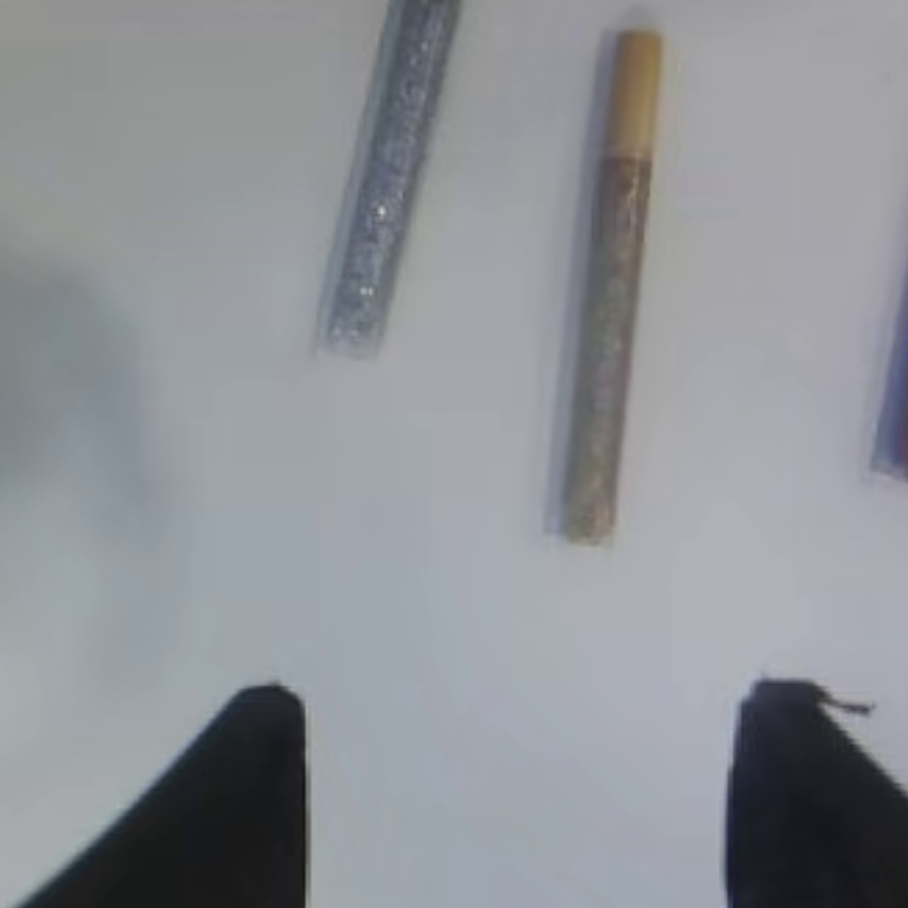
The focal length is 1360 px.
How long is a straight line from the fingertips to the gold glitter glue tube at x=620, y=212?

Approximately 0.241 m

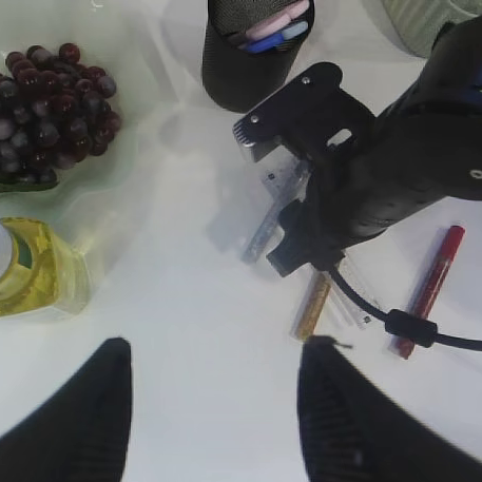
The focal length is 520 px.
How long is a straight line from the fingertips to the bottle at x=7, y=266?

Approximately 0.182 m

